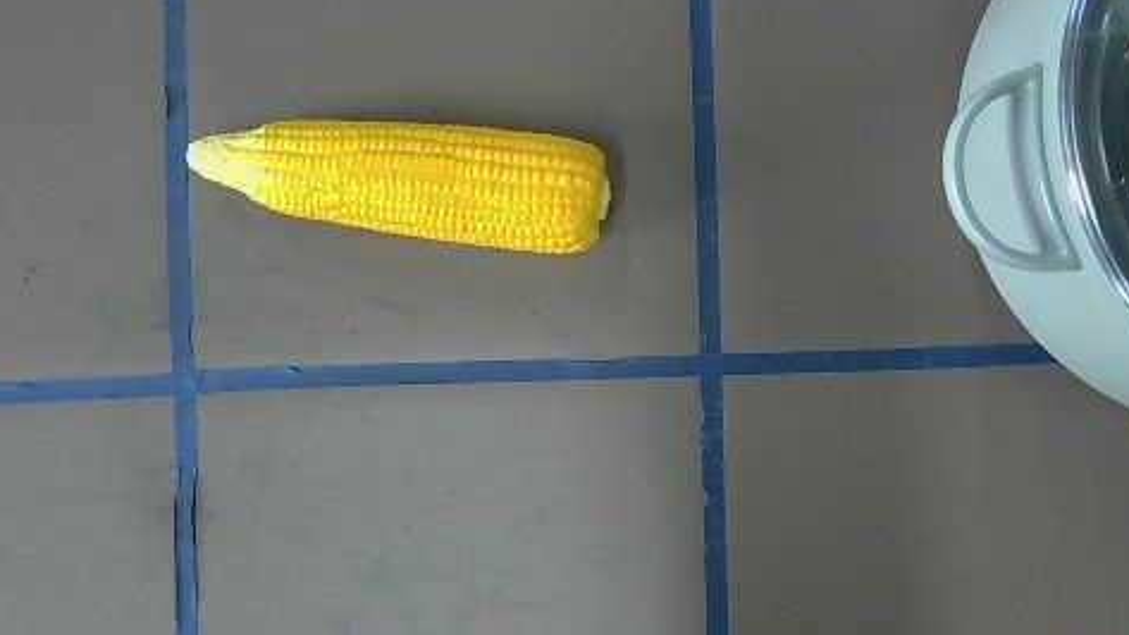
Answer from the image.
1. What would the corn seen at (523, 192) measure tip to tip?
184 mm.
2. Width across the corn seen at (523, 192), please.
46 mm.
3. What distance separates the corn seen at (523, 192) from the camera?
456 mm.
